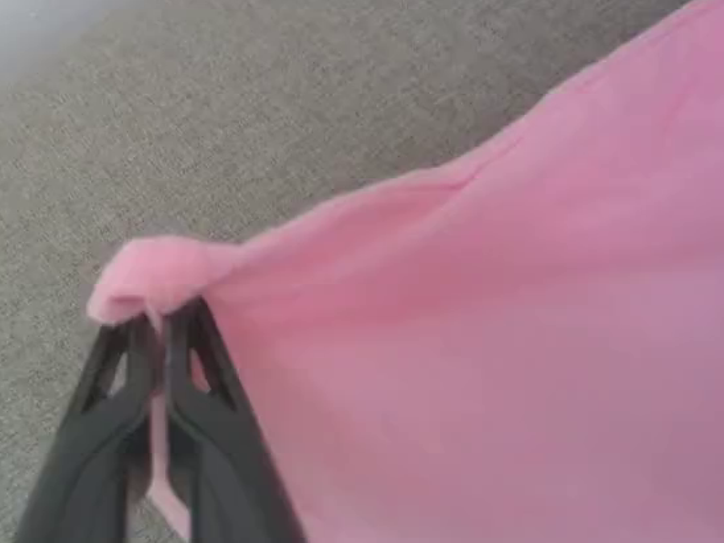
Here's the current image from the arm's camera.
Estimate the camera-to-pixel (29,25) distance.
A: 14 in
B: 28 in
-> A: 14 in
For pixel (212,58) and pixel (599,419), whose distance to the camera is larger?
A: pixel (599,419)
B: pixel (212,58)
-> B: pixel (212,58)
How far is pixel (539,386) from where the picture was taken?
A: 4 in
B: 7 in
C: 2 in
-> B: 7 in
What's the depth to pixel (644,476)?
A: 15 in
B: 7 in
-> B: 7 in
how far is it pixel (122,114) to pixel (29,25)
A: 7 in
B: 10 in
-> A: 7 in
